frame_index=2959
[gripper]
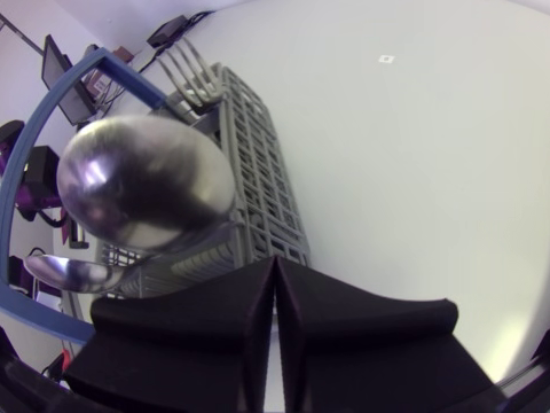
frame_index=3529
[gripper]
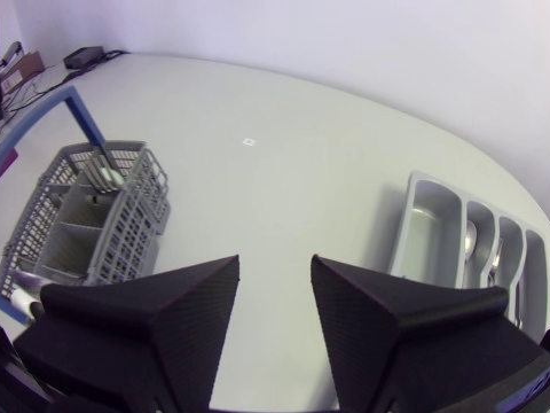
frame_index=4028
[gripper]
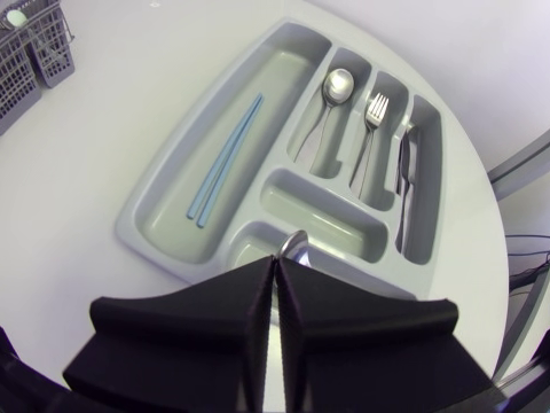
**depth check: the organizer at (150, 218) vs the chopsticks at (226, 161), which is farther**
the chopsticks

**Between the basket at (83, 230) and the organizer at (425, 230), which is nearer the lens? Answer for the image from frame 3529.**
the basket

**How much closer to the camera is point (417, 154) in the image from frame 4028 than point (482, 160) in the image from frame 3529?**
8.8 cm

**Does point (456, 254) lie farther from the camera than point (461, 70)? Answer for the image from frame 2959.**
no

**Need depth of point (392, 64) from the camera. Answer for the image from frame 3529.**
45.3 cm

